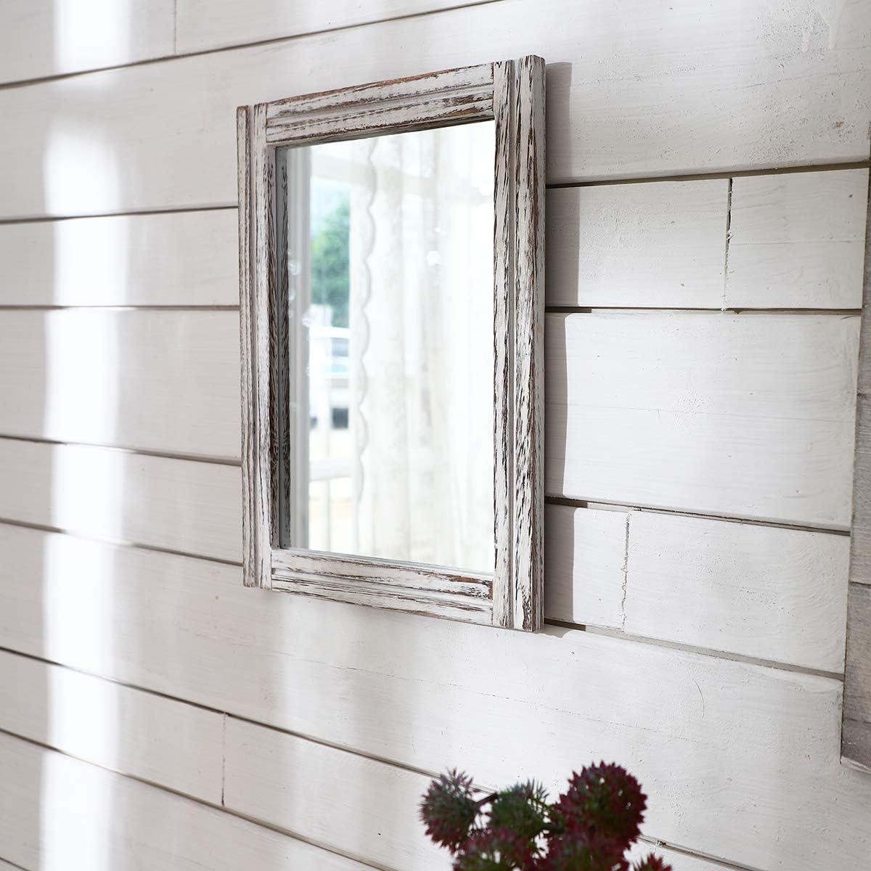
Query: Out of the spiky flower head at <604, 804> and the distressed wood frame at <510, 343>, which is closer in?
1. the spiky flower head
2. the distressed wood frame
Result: 1. the spiky flower head
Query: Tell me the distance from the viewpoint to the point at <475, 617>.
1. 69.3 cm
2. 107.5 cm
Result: 2. 107.5 cm
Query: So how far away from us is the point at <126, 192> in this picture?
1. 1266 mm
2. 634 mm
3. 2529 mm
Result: 1. 1266 mm
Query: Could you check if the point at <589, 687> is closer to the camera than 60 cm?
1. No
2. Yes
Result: 1. No
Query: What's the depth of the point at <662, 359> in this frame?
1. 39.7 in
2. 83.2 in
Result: 1. 39.7 in
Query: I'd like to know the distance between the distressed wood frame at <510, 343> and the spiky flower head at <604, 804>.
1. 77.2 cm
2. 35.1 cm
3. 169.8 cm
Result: 2. 35.1 cm
